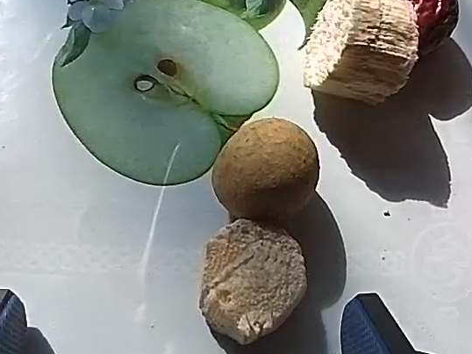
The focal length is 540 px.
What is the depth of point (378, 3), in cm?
12.2
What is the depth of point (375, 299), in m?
0.110
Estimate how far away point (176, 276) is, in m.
0.128
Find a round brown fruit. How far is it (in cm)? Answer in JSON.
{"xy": [268, 164], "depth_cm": 11.5}
